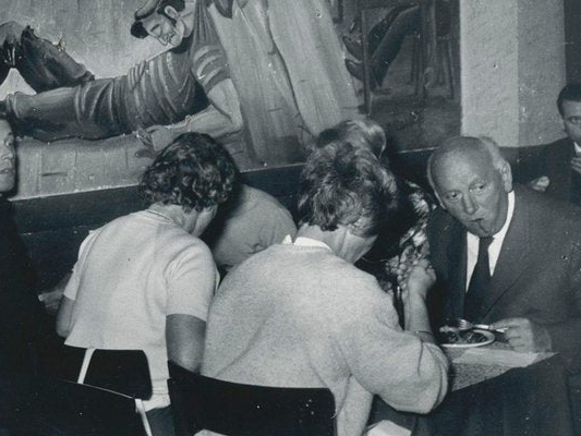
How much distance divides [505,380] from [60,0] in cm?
324

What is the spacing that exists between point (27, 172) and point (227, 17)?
1621mm

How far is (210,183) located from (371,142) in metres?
1.48

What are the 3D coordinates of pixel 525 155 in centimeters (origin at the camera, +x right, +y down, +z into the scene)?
(186, -50, 592)

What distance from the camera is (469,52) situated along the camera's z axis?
5818 mm

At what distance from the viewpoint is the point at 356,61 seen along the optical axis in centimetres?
535

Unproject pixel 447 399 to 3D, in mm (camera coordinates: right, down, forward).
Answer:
(434, 502, 2061)

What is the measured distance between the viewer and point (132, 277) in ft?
7.18

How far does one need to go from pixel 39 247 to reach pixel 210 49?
164cm

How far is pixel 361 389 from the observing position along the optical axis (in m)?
1.77

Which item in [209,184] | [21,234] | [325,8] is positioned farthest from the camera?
[325,8]

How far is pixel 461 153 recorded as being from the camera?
2788mm

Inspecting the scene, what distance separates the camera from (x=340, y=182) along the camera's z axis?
1.93 m

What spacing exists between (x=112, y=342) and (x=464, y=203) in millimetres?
1388

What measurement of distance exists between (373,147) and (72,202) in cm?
178

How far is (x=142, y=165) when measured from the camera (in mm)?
4463

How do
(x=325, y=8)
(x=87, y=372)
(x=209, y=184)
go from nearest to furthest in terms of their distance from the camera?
1. (x=87, y=372)
2. (x=209, y=184)
3. (x=325, y=8)

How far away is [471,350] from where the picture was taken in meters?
2.34

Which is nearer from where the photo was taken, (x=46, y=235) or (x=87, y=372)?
(x=87, y=372)

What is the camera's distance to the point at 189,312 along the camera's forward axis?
2.07m

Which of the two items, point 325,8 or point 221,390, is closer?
point 221,390

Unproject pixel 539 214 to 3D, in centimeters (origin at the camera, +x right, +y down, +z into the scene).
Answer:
(90, -1, 272)

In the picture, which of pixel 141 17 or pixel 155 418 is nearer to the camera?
pixel 155 418
